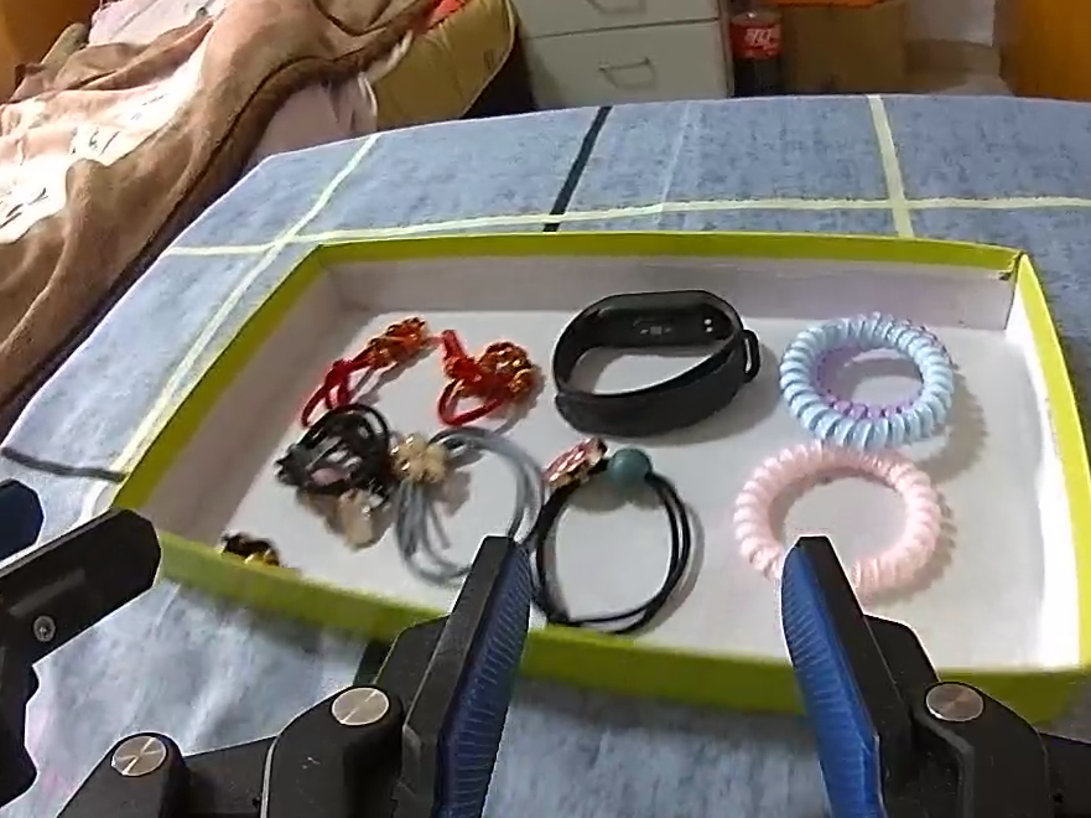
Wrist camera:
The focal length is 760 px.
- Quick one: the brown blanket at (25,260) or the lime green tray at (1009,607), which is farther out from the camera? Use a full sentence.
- Looking at the lime green tray at (1009,607) and the brown blanket at (25,260), the one further back is the brown blanket.
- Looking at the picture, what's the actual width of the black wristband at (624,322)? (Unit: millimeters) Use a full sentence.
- The true width of the black wristband at (624,322) is 68 mm.
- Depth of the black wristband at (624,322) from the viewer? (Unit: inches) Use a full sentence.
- The depth of the black wristband at (624,322) is 10.2 in.
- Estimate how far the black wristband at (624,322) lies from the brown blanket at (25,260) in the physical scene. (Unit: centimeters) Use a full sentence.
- The distance from the brown blanket at (25,260) to the black wristband at (624,322) is 71.6 cm.
